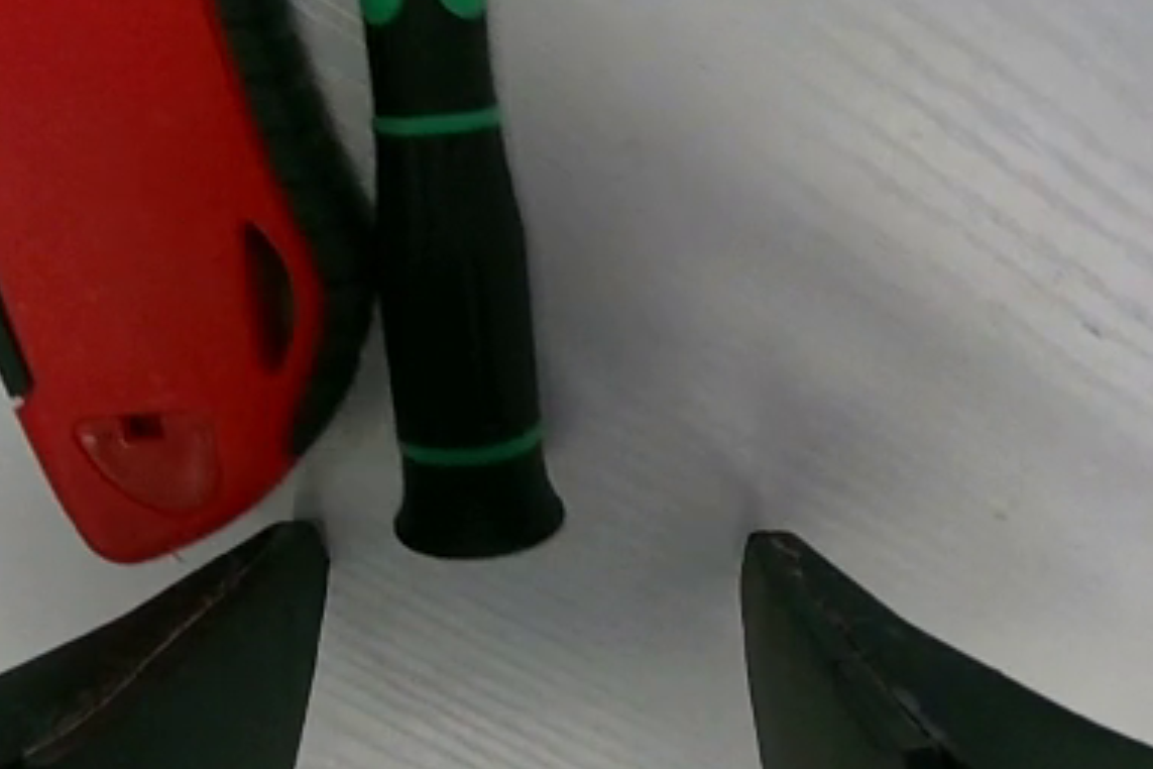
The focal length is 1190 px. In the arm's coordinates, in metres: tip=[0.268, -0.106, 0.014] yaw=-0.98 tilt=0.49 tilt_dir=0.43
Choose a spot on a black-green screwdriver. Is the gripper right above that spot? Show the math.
Black-green screwdriver: at (479, 498)
Spot straight below the gripper: (525, 546)
Error right in the image ≈ -0.006 m
Error up in the image ≈ 0.015 m
Image right, in the arm's axes = (cos(yaw), sin(yaw)) = (cos(-0.98), sin(-0.98)) = (0.557, -0.830)
Image up, in the arm's axes = (-sin(yaw), cos(yaw)) = (0.830, 0.557)
Move = error right · image right + error up · image up = -0.006 · (0.557, -0.830) + 0.015 · (0.830, 0.557) = (0.009, 0.013) m
Goal = tip + move = (0.268, -0.106) + (0.009, 0.013) = (0.277, -0.093) m
Length of the move = √(0.009² + 0.013²) = 0.016 m
Lined up (within 0.02 m)? 0.016 < 0.02, so yes
